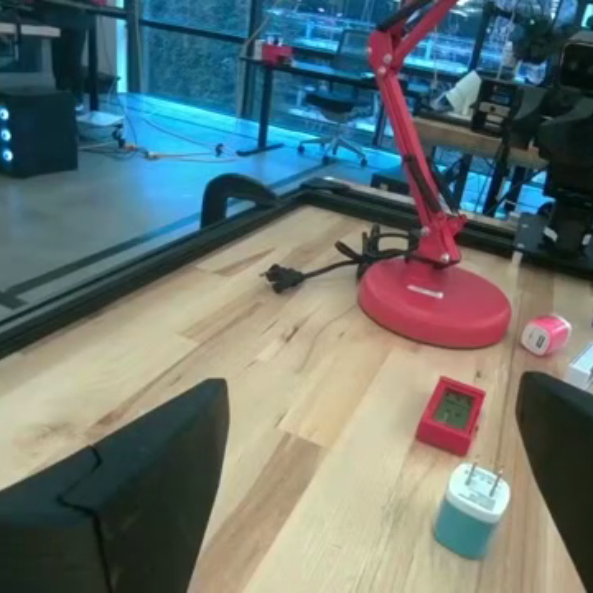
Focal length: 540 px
1. Which way, left or right, would I slide the gripper in a photo edit to move it away from the red clock?
left
2. Measuring distance in pixels from the image's bottom edge, which of the red clock or the cyan plug is closer?
the cyan plug
3. Ranking the objects by how close they appear to the image's bottom edge, closest first, does the red clock rank above the cyan plug?
no
4. From the camera's view, is it false that the red clock is to the right of the gripper?
no
5. Camera's-eye view: which sideways move, right or left, would risk hitting the cyan plug?
right
6. If the gripper closed right now aiming at the cyan plug, on which side of the cyan plug, from the camera's view, would the gripper close, right or left?
left
